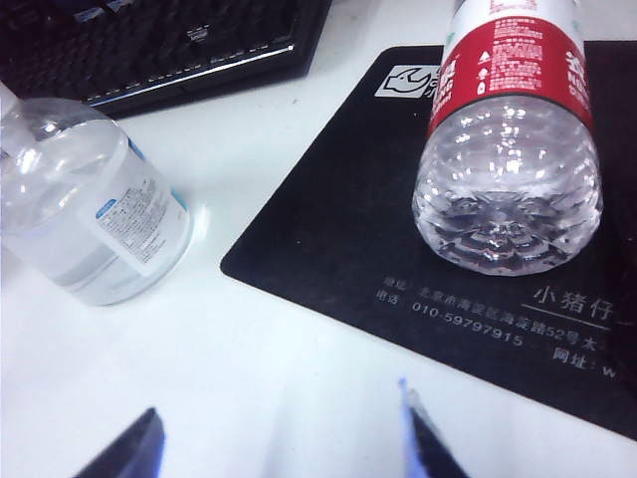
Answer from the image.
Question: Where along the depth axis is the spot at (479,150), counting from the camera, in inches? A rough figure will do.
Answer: About 6 inches from the camera.

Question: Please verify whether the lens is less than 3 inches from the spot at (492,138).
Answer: No

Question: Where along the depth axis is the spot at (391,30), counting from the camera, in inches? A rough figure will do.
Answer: Roughly 14 inches.

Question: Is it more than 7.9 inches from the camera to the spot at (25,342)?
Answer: Yes

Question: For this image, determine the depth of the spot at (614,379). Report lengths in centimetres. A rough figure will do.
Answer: It's 15 centimetres away.

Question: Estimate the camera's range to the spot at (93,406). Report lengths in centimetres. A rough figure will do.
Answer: About 22 centimetres from the camera.

